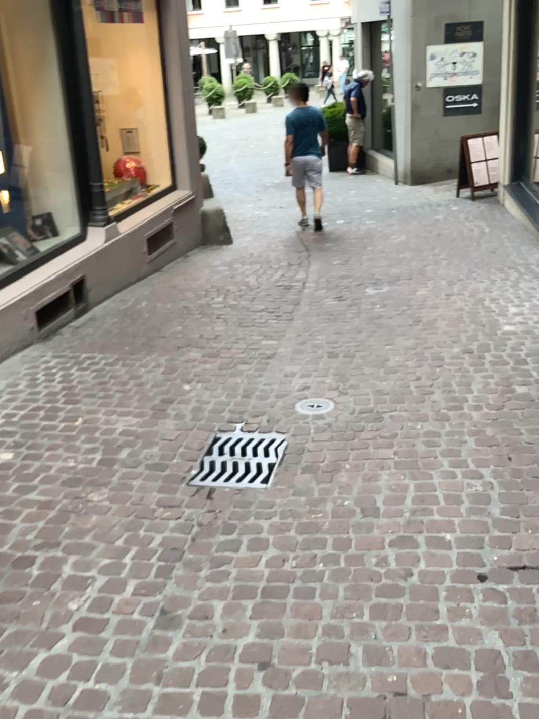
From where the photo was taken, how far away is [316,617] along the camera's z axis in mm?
2571

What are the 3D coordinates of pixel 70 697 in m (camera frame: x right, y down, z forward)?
(-0.56, 0.95, 2.31)

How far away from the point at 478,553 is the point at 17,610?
5.14 feet

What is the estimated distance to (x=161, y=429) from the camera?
4135mm

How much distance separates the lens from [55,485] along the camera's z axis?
11.7 feet

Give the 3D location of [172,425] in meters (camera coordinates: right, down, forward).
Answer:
(-0.50, 0.34, 4.18)

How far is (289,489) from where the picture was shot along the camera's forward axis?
3.45 metres

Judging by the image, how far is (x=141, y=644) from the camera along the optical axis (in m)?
2.51

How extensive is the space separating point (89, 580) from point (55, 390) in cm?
195

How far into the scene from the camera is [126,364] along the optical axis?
5.01 metres

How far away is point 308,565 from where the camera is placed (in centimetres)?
287

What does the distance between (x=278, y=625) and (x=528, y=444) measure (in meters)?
1.63

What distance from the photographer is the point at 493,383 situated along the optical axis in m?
4.38

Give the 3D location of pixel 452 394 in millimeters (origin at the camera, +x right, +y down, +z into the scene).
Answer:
(965, 187, 4278)

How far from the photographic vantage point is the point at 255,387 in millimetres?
4624

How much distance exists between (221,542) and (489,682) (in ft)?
3.81
